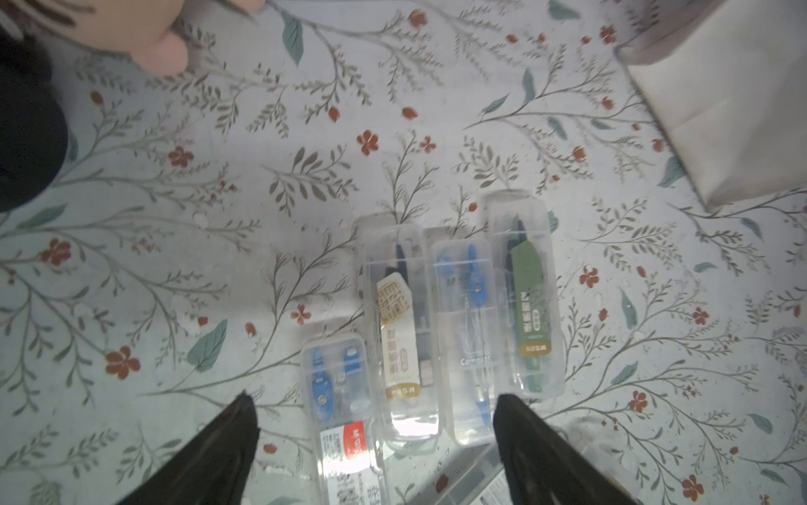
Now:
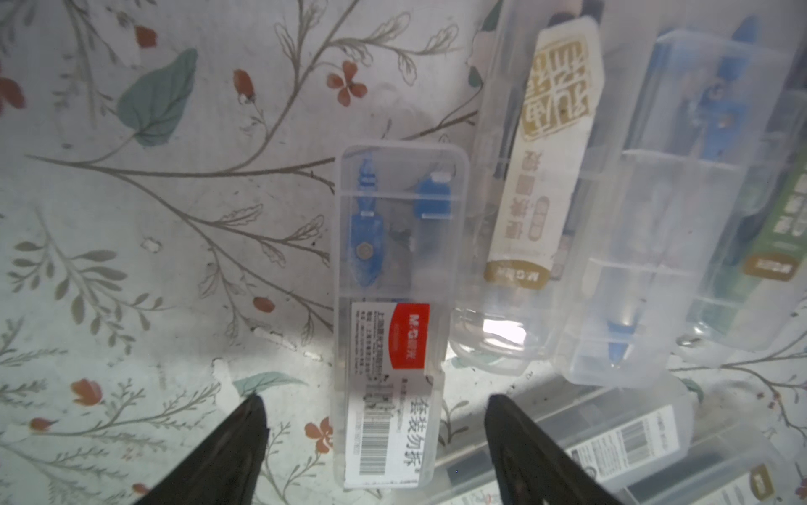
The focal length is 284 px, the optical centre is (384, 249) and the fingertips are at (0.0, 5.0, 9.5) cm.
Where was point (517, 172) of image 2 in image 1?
[386, 340]
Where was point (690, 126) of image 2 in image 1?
[460, 297]
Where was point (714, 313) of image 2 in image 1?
[529, 381]
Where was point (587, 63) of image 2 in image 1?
[401, 288]
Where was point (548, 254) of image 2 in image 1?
[415, 376]
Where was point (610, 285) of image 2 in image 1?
[468, 379]
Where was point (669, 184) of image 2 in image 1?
[463, 323]
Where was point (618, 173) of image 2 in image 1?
[440, 322]
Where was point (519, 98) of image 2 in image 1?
[377, 309]
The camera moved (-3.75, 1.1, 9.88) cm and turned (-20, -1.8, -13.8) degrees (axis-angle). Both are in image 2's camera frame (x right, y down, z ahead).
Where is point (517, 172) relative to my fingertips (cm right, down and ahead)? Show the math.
Same point in image 1: (386, 340)
Lens distortion: small
Corrected for the turn = (386, 340) rotated by (20, 1.8, 13.8) degrees = (386, 238)
Parallax in x = 386 - 517 = -131 px
Pixels from centre = 386 - 384 = 2 px
Depth = (focal length * move right - pixels from centre * move ahead) / parallax = (284 * (-3.75) - 2 * 9.88) / (-131) = (-1065 - 19.76) / (-131) = -1084.76 / (-131) = 8.3 cm
Right of the camera = (x - centre x) * depth / focal length = (517 - 384) * 8.3 / 284 = 3.9 cm
Down from the camera = (y - centre y) * depth / focal length = (172 - 249) * 8.3 / 284 = -2.3 cm
Offset = (right, down, depth) - fingertips = (3.9, -2.3, 8.3) - (0.0, 5.0, 9.5) = (3.9, -7.3, -1.2) cm
If I closed now, would that point be between the fingertips? no
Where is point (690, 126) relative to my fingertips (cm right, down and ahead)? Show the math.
Same point in image 1: (460, 297)
Lens distortion: small
Corrected for the turn = (460, 297) rotated by (20, 1.8, 13.8) degrees = (467, 216)
Parallax in x = 467 - 690 = -223 px
Pixels from centre = 467 - 384 = 83 px
Depth = (focal length * move right - pixels from centre * move ahead) / parallax = (284 * (-3.75) - 83 * 9.88) / (-223) = (-1065 - 820.04) / (-223) = -1885.04 / (-223) = 8.5 cm
Right of the camera ~ 9.3 cm
Down from the camera ~ -3.4 cm
Offset = (right, down, depth) - fingertips = (9.3, -3.4, 8.5) - (0.0, 5.0, 9.5) = (9.3, -8.4, -1.0) cm
If I closed now, would that point be between the fingertips? no
